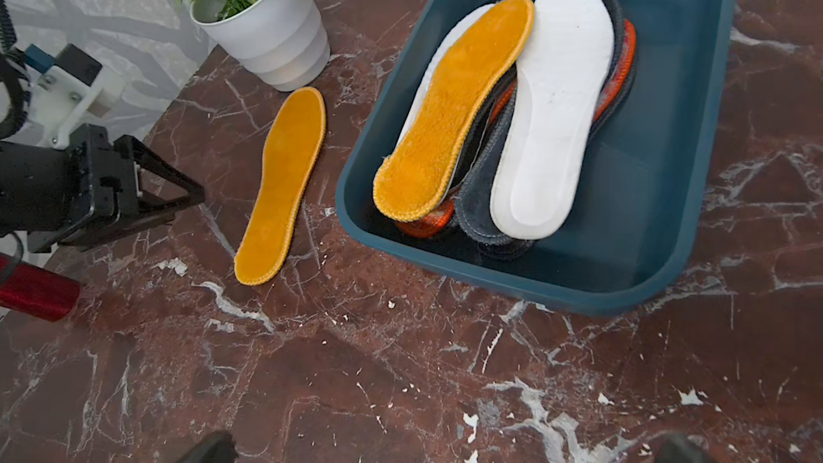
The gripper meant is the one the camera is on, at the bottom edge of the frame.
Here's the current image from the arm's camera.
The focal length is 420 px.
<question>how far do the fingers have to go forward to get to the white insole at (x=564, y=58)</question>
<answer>Approx. 0.301 meters.</answer>
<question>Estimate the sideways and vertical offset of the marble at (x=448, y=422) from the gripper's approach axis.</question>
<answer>In the gripper frame, pointing the fingers straight at the marble at (x=448, y=422) calls for a shift of 0.004 meters to the right and 0.168 meters down.</answer>
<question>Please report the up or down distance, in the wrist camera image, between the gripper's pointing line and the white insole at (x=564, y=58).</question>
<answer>Go 0.038 meters up.</answer>
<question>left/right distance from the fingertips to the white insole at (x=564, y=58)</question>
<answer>0.099 meters to the right, roughly.</answer>
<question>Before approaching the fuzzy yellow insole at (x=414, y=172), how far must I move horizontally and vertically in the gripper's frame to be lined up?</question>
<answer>To center the fuzzy yellow insole at (x=414, y=172) on the tool axis, the gripper moves 0.022 meters to the left and 0.034 meters down.</answer>
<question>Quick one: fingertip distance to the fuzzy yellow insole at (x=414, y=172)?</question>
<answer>About 0.245 meters straight-line.</answer>
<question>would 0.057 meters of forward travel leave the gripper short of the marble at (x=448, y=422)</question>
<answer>yes</answer>
